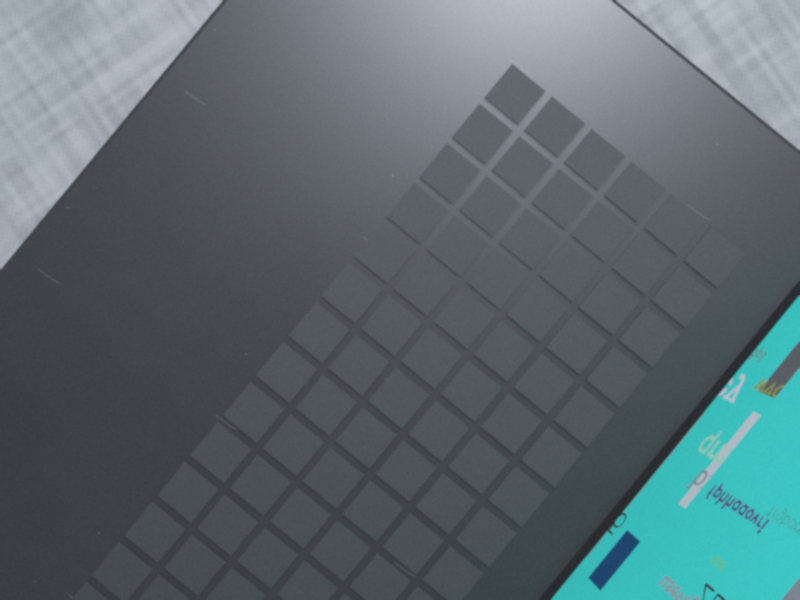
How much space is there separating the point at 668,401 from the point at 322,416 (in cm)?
12.8

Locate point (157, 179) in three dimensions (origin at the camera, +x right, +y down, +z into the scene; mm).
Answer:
(-90, -45, 424)

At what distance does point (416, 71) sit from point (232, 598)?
206 mm

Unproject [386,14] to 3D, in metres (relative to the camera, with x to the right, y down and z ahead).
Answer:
(-0.005, -0.106, 0.424)

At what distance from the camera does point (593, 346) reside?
0.422 m

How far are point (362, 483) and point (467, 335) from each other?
0.220 feet

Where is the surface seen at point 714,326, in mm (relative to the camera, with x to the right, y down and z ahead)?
(116, 10, 423)

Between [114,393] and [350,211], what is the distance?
0.361 feet

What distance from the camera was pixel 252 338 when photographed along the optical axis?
42.3 centimetres

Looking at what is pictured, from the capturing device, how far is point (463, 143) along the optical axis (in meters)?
0.423

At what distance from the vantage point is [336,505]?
1.382 ft

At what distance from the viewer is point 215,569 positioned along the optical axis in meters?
0.421

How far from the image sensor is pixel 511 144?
0.424 m

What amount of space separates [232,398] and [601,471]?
0.455 feet

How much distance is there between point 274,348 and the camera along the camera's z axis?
1.387 ft

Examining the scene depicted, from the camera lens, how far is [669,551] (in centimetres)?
37.2

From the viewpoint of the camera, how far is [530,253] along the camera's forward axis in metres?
0.422

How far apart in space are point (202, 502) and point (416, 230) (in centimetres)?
12.7
